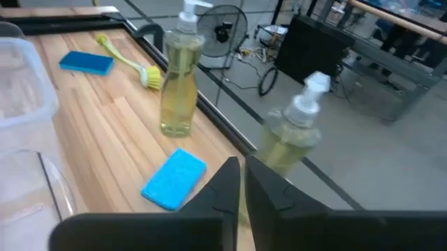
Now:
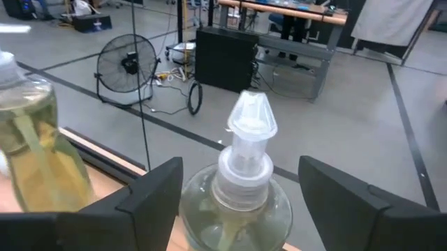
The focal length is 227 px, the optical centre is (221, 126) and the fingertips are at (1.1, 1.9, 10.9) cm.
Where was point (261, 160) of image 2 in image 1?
[314, 103]
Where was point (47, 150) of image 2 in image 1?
[186, 77]
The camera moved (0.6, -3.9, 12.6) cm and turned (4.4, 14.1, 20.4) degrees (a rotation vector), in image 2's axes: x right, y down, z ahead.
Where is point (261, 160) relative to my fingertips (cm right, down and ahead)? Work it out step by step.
In image 1: (314, 103)
Lens distortion: small
With the camera's turn undone = (314, 103) rotated by (-4.4, -14.1, -20.4) degrees = (245, 102)
Shift in y = 102 - 160 = -58 px
Pixels from centre = 102 - 126 = -24 px
Depth = (focal length · move down - pixels from centre · move ahead) / shift = (227 · (-3.9) - (-24) · 12.6) / (-58) = (-885.3 - (-302.4)) / (-58) = -582.9 / (-58) = 10.0 cm
Right of the camera = (x - centre x) · depth / focal length = (261 - 221) · 10.0 / 227 = 1.8 cm
Down from the camera = (y - centre y) · depth / focal length = (160 - 126) · 10.0 / 227 = 1.5 cm
Offset = (right, down, depth) - fingertips = (1.8, 1.5, 10.0) - (1.1, 1.9, 10.9) = (0.7, -0.4, -0.9) cm
Between the fingers? yes
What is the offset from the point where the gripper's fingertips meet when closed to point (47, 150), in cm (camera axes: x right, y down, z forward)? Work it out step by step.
In image 1: (186, 77)
Lens distortion: small
With the camera's turn undone = (186, 77) rotated by (-4.4, -14.1, -20.4) degrees = (114, 118)
Shift in x = 114 - 47 = 67 px
Pixels from centre = 114 - 221 = -107 px
Depth = (focal length · move right - pixels from centre · move ahead) / shift = (227 · 0.6 - (-107) · 12.6) / 67 = (136.2 - (-1348.2)) / 67 = 1484.4 / 67 = 22.2 cm
Right of the camera ≈ -17.2 cm
Down from the camera ≈ 2.4 cm
Offset = (right, down, depth) - fingertips = (-17.2, 2.4, 22.2) - (1.1, 1.9, 10.9) = (-18.3, 0.5, 11.3) cm
Between the fingers? no
